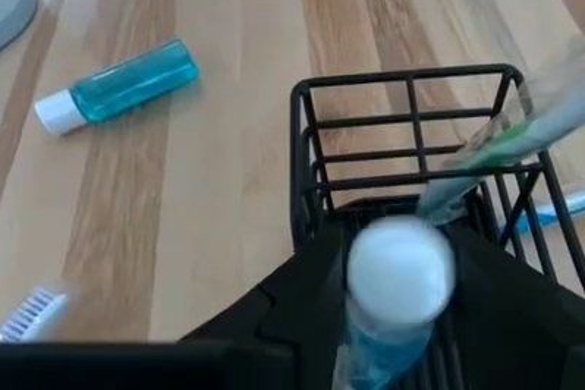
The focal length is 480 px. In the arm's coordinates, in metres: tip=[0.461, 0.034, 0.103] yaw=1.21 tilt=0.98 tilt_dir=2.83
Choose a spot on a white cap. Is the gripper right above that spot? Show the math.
White cap: at (393, 266)
Spot straight below the gripper: (396, 246)
Offset right in the picture ~ 0.000 m
Offset up in the picture ~ -0.011 m
Picture right, in the arm's axes = (cos(yaw), sin(yaw)) = (cos(1.21), sin(1.21)) = (0.353, 0.936)
Picture up, in the arm's axes = (-sin(yaw), cos(yaw)) = (-0.936, 0.353)
Move = offset right * picture right + offset up * picture up = 0.000 * (0.353, 0.936) + (-0.011) * (-0.936, 0.353) = (0.010, -0.004) m
Target = tip + move = (0.461, 0.034) + (0.010, -0.004) = (0.471, 0.030) m
Distance to move = sqrt(0.010**2 + (-0.004)**2) = 0.011 m
Lined up (within 0.02 m)? 0.011 < 0.02, so yes
